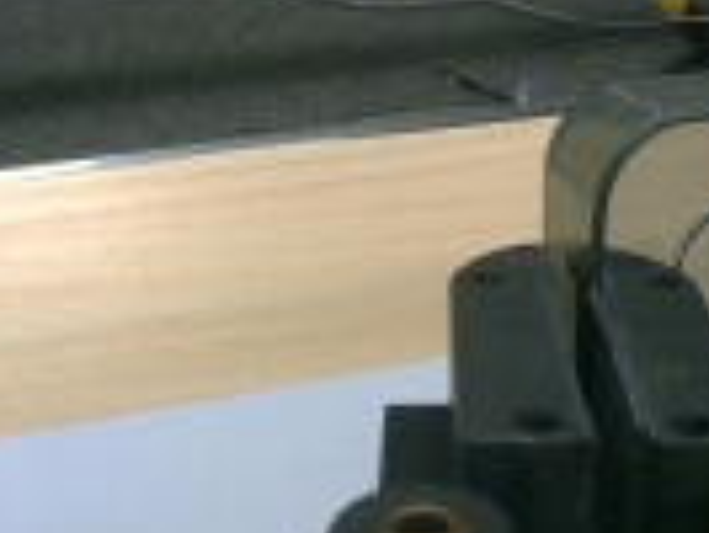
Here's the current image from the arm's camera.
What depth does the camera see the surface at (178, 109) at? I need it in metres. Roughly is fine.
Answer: 1.34 metres.
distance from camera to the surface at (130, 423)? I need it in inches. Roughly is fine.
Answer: 10 inches.
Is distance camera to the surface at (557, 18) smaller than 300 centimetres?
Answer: Yes.
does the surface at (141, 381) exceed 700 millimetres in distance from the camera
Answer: No.
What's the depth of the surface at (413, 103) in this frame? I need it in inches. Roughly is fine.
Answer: 55 inches.
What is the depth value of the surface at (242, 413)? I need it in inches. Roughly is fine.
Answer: 10 inches.
